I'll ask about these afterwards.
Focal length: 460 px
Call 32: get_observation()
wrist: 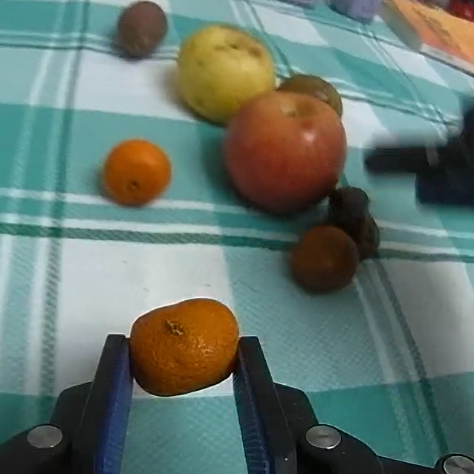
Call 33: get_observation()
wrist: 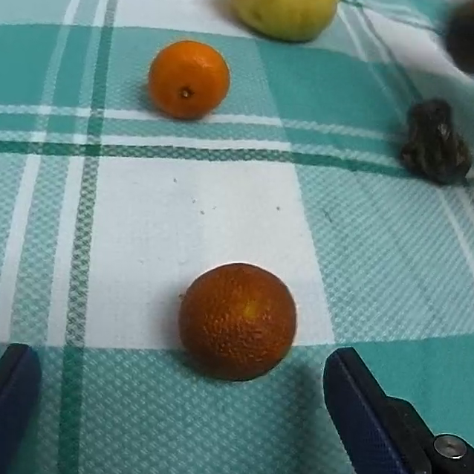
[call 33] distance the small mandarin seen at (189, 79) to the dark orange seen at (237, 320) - 4.0 in
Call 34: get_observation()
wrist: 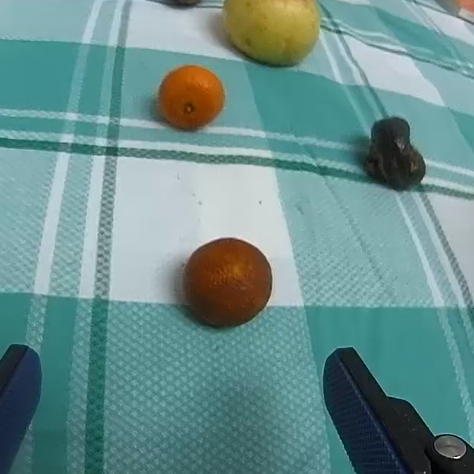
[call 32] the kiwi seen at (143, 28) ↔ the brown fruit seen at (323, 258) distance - 8.4 in
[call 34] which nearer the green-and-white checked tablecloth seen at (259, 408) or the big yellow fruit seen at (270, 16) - the green-and-white checked tablecloth
